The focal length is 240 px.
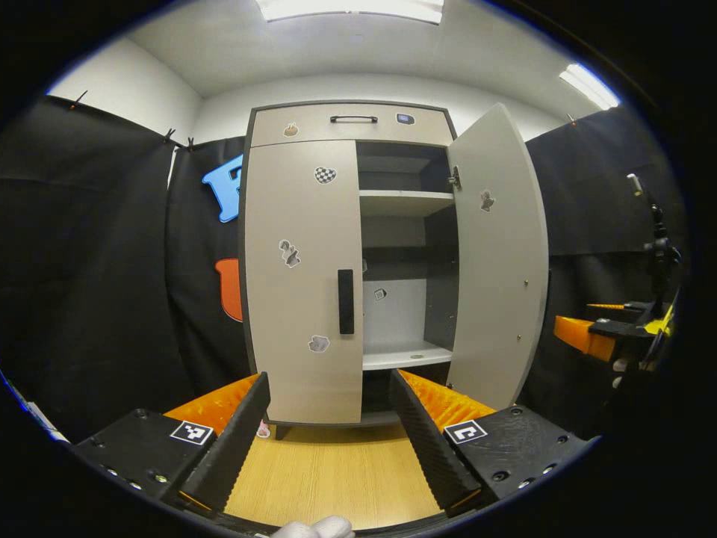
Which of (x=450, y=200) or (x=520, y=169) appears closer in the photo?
(x=520, y=169)

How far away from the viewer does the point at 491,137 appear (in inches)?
10.93

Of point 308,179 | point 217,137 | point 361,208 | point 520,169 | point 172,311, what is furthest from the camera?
point 217,137

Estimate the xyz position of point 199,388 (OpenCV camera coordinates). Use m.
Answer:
(-0.720, 0.633, 0.787)

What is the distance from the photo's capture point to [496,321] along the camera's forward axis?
327 mm

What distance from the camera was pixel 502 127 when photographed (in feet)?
0.787

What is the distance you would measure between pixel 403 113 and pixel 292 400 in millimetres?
797

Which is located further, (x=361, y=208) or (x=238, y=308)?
(x=238, y=308)

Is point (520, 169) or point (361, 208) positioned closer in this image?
point (520, 169)

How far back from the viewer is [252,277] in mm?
418

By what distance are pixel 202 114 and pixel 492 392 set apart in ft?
6.870

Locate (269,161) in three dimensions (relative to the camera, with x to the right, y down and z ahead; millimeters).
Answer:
(-175, -249, 415)

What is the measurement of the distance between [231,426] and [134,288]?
83.7 centimetres

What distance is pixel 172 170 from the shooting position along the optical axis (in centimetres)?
72.1

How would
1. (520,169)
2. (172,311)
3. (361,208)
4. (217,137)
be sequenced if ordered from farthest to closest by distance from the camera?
1. (217,137)
2. (172,311)
3. (361,208)
4. (520,169)

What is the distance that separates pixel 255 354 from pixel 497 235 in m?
0.511

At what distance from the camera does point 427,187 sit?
61.9cm

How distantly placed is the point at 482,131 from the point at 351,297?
1.335 ft

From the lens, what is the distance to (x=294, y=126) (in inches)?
16.52

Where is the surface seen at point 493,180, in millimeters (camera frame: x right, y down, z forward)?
(214, -156, 308)

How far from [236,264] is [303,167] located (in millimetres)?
573

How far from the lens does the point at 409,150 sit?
0.483m

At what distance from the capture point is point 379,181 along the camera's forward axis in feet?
2.225
